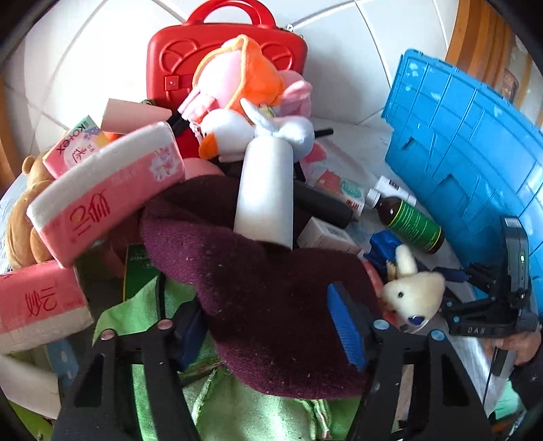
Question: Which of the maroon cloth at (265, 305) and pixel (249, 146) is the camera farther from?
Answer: Pixel (249, 146).

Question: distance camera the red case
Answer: 23.0 centimeters.

